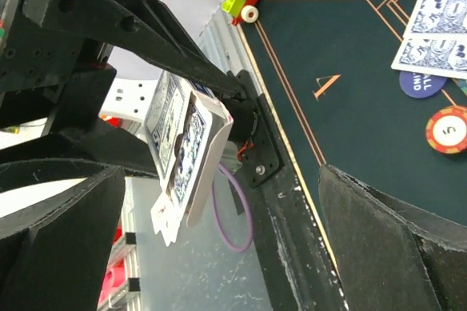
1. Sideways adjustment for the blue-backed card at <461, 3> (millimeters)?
Right: 228 millimeters.
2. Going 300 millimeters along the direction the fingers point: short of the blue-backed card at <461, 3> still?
No.
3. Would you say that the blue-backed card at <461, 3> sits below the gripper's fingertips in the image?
No.
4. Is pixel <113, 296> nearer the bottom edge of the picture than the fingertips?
Yes.
